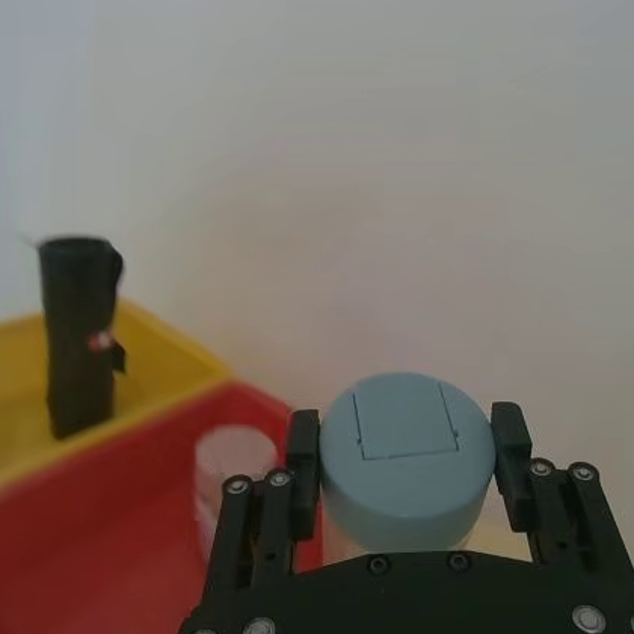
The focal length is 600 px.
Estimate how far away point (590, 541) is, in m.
0.134
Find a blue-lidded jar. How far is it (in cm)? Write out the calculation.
Position in the image: (399, 464)
Edge pixels: (322, 462), (494, 462)
Apparent span = 494 - 322 = 172 px
Actual span ≈ 4.6 cm
Distance from the camera = focal length * actual span / apparent span = 600 * 4.6 / 172 = 16.0 cm
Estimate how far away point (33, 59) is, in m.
0.631
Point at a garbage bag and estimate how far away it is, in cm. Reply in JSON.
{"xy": [77, 334], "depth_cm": 41.3}
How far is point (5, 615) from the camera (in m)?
0.327
